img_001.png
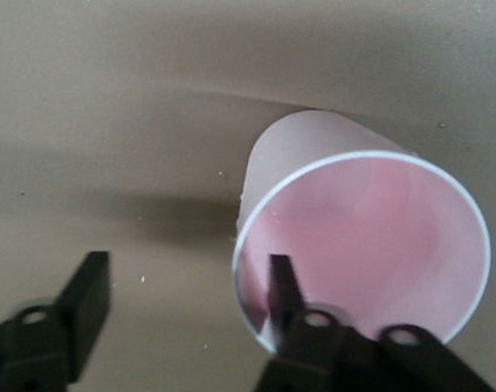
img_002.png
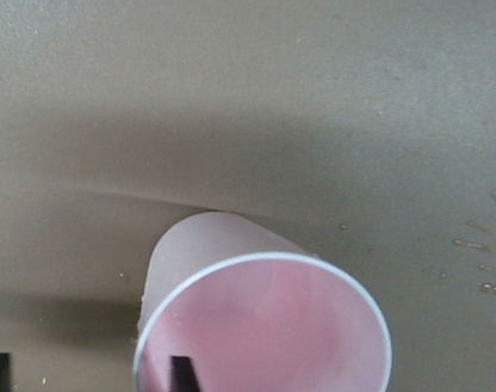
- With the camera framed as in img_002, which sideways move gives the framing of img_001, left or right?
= left
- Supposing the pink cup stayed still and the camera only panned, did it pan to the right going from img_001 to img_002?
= yes
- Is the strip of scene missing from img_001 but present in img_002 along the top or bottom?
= top
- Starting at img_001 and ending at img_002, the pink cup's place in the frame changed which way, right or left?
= left
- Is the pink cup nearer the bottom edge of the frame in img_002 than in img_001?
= yes
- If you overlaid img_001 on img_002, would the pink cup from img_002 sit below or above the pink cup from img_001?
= below
